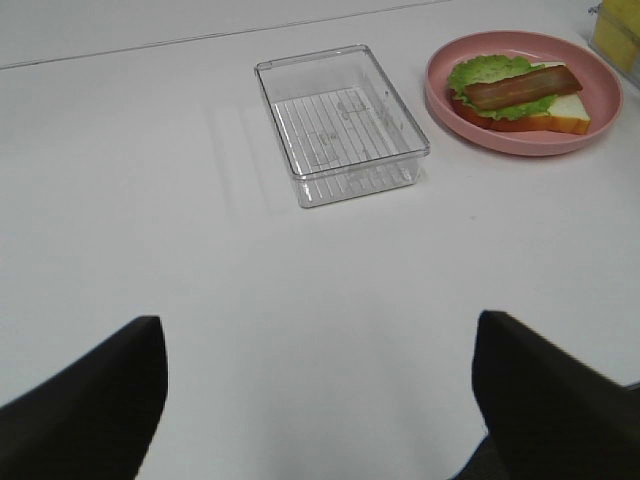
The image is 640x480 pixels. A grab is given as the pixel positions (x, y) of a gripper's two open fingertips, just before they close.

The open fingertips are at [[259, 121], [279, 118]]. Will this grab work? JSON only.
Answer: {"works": true}

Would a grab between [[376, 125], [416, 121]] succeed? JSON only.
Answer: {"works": true}

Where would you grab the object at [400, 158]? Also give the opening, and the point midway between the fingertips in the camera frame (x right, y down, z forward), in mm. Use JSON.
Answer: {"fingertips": [[367, 120], [416, 111]], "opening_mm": 55, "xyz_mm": [79, -109, 531]}

